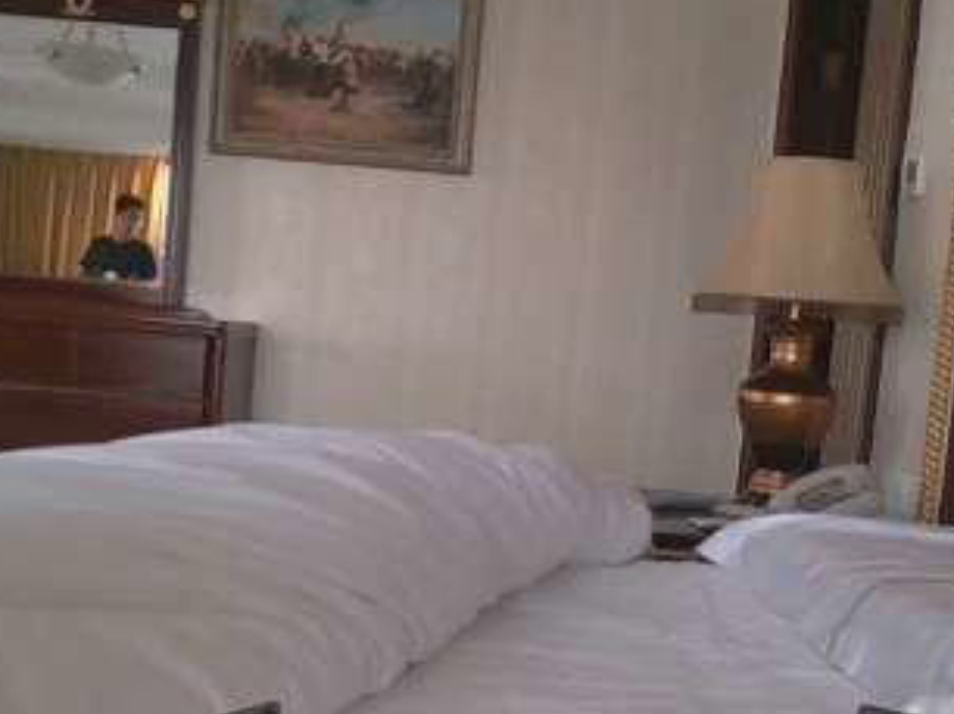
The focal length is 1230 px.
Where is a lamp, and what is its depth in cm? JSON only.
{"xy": [799, 254], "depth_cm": 235.8}
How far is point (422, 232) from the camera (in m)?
3.69
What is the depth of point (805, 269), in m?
2.34
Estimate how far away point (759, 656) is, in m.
1.38
